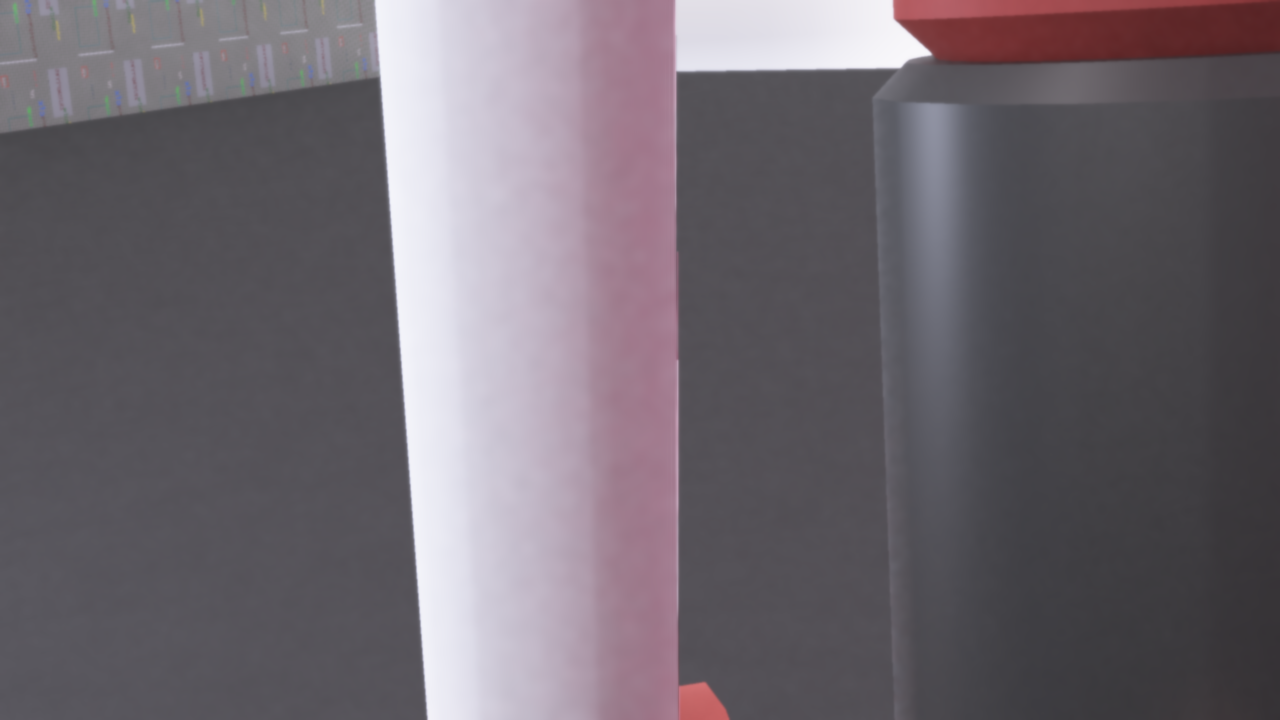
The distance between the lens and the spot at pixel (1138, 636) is 0.108 metres.
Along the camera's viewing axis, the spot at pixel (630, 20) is 0.348 metres out.
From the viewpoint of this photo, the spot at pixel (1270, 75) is 0.100 metres away.
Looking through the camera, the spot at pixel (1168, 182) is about 0.102 metres away.
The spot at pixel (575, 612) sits 0.394 metres from the camera.
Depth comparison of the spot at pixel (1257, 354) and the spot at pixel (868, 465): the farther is the spot at pixel (868, 465).
